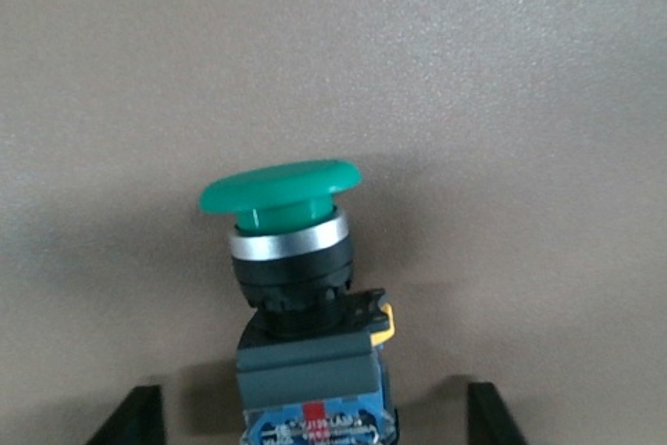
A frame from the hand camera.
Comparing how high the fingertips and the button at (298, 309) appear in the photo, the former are lower.
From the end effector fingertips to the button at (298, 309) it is 50 mm.
